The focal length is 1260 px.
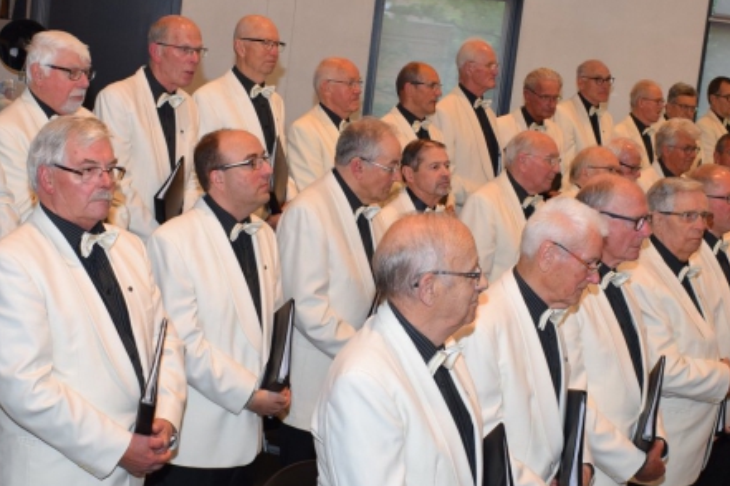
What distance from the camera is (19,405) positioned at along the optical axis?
10.9 ft

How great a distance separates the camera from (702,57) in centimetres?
1098

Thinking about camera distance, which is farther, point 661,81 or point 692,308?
point 661,81

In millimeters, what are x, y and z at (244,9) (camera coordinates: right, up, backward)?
(-982, 1902, -10194)

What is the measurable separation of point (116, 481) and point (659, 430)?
194 cm

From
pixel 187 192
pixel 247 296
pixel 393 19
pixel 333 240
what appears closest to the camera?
pixel 247 296

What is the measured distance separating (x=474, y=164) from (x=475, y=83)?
1.67ft

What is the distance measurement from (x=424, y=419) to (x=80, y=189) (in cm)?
118

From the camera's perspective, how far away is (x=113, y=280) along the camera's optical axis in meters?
3.57

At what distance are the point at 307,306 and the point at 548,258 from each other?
1.62 metres

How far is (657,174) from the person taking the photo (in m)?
8.09

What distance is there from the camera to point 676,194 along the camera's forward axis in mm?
4702

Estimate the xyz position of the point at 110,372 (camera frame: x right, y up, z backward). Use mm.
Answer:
(-718, -366, -3524)

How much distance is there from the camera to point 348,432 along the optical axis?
2928 mm

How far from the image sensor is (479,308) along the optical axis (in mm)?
3591

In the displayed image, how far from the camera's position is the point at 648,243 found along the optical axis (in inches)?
190

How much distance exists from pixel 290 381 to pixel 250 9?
19.2 feet

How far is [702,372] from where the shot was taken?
465 centimetres

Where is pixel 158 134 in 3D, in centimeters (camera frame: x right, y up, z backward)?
(-99, 52, -600)

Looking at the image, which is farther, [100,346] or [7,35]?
[7,35]

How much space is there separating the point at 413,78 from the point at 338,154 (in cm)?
206

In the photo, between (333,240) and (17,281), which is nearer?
(17,281)

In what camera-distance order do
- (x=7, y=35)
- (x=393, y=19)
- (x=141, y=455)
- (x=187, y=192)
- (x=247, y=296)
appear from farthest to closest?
(x=393, y=19), (x=7, y=35), (x=187, y=192), (x=247, y=296), (x=141, y=455)
